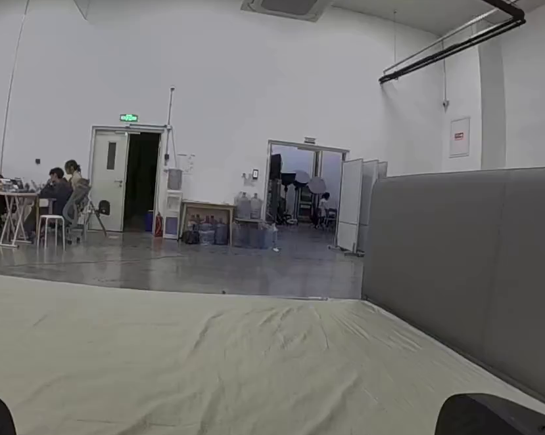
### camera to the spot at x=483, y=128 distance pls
7.44m

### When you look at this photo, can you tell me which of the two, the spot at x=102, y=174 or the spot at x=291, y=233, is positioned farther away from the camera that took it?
The spot at x=291, y=233

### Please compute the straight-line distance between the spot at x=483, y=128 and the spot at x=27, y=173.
9.97m

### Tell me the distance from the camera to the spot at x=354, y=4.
7.84m

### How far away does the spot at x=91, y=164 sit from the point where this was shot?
7.23m

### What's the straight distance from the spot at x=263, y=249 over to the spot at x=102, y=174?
3.73m

